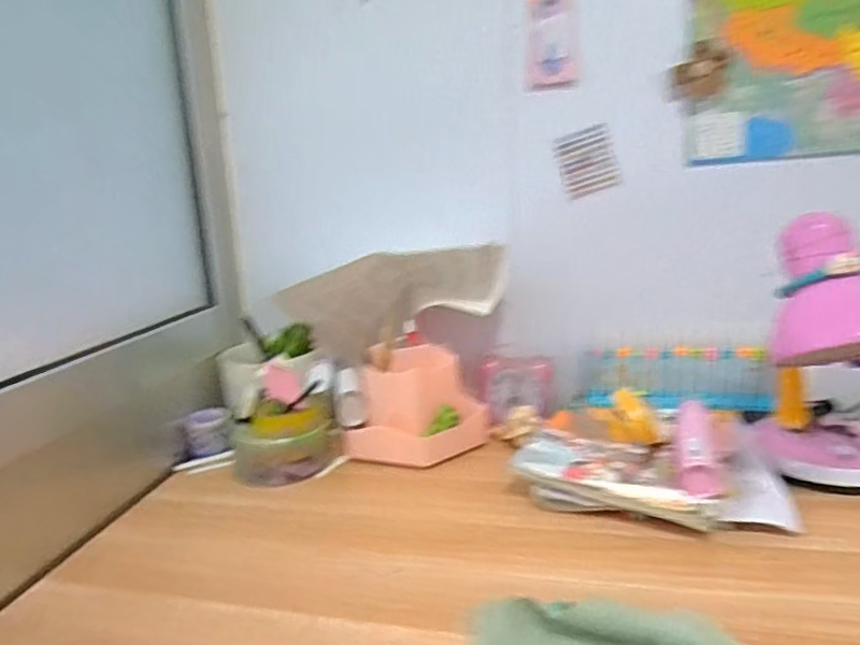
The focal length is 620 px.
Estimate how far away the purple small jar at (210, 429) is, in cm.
82.3
